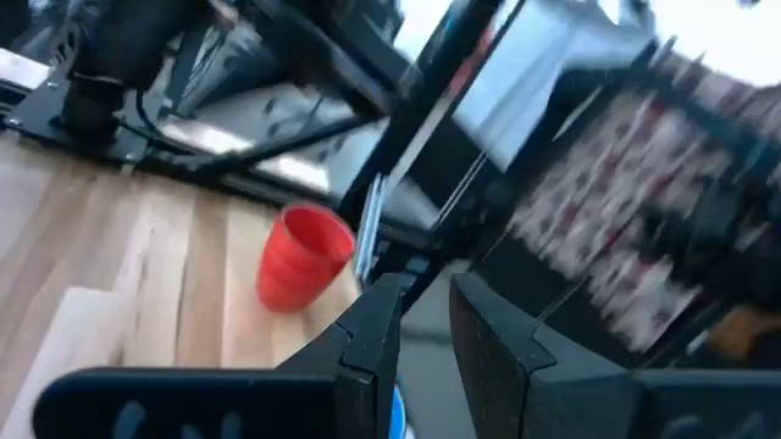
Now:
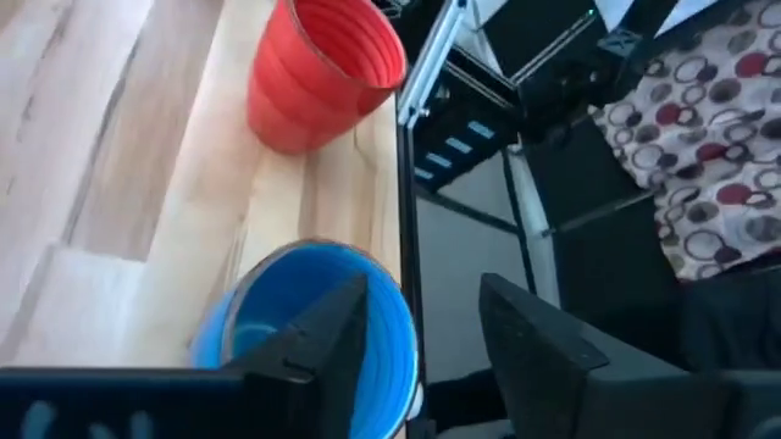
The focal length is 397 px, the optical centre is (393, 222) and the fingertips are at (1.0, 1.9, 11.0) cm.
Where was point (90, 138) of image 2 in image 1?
[172, 333]
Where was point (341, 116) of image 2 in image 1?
[320, 281]
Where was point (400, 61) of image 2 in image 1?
[350, 240]
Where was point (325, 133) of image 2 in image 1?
[312, 294]
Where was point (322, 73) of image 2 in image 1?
[306, 259]
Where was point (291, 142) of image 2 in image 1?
[292, 304]
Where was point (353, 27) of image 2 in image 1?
[318, 228]
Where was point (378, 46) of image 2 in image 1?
[335, 235]
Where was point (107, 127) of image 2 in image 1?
[180, 325]
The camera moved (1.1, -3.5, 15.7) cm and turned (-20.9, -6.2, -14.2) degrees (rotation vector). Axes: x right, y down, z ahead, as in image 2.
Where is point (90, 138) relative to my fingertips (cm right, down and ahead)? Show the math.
In image 1: (172, 333)
Lens distortion: small
Without the rotation = (172, 333) rotated by (20.9, 6.2, 14.2) degrees = (225, 136)
Parallax in x = 225 - 90 = 135 px
Pixels from centre = 225 - 393 = -168 px
Depth = (focal length * move right - pixels from centre * move ahead) / parallax = (397 * 1.1 - (-168) * 15.7) / 135 = (436.7 - (-2637.6)) / 135 = 3074.3 / 135 = 22.8 cm
Right of the camera ≈ -17.6 cm
Down from the camera ≈ -4.9 cm
From the fingertips = (right, down, depth) - fingertips = (-17.6, -4.9, 22.8) - (1.0, 1.9, 11.0) = (-18.6, -6.8, 11.8) cm
Is that point where the fingertips would close? no
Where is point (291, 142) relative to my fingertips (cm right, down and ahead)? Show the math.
In image 1: (292, 304)
Lens distortion: small
Without the rotation = (292, 304) rotated by (20.9, 6.2, 14.2) degrees = (338, 137)
Parallax in x = 338 - 291 = 47 px
Pixels from centre = 338 - 393 = -55 px
Depth = (focal length * move right - pixels from centre * move ahead) / parallax = (397 * 1.1 - (-55) * 15.7) / 47 = (436.7 - (-863.5)) / 47 = 1300.2 / 47 = 27.7 cm
Right of the camera = (x - centre x) * depth / focal length = (291 - 393) * 27.7 / 397 = -7.1 cm
Down from the camera = (y - centre y) * depth / focal length = (142 - 222) * 27.7 / 397 = -5.6 cm
From the fingertips = (right, down, depth) - fingertips = (-7.1, -5.6, 27.7) - (1.0, 1.9, 11.0) = (-8.1, -7.5, 16.7) cm
Is that point where the fingertips would close? no
